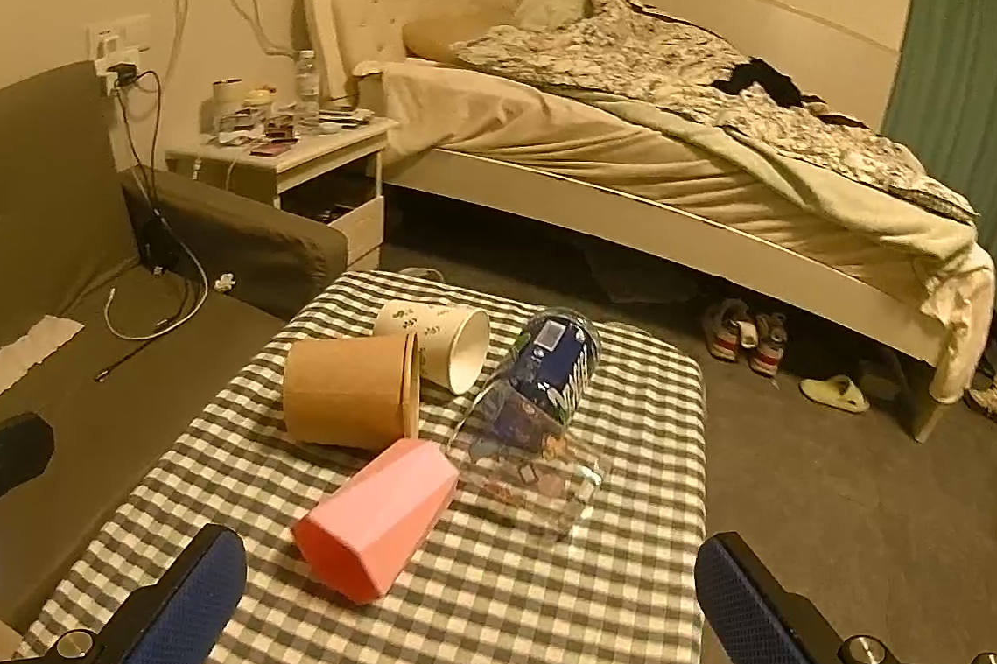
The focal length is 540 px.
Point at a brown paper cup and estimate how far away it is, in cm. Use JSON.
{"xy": [349, 390], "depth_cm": 34.7}
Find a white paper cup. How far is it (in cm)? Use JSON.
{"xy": [452, 335], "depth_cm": 41.4}
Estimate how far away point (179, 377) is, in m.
0.725
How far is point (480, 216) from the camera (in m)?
1.871
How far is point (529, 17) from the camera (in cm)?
161.8
